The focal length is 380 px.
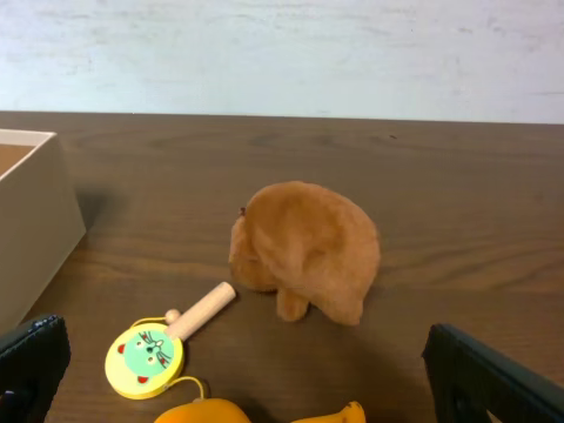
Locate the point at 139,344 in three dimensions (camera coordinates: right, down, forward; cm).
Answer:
(-9.4, 8.7, 24.1)

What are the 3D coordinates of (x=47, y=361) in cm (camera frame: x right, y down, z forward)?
(-5.5, 3.5, 8.4)

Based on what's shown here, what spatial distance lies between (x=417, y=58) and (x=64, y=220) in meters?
0.506

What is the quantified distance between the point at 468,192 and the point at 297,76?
28.0cm

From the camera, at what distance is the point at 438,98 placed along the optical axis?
1.949ft

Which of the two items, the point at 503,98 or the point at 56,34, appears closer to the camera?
the point at 56,34

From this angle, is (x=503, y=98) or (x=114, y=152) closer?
(x=114, y=152)

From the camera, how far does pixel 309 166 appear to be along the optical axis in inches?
18.41

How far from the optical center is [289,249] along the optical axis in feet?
0.826

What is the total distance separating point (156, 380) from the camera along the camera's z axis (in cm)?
22.4

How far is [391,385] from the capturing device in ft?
0.810

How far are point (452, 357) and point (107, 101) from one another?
1.978 feet

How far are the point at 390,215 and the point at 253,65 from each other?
0.304 m

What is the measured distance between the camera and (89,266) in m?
0.308

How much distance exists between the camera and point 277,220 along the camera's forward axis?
0.256m

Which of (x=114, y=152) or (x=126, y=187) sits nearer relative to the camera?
(x=126, y=187)

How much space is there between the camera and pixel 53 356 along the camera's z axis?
3.40 inches
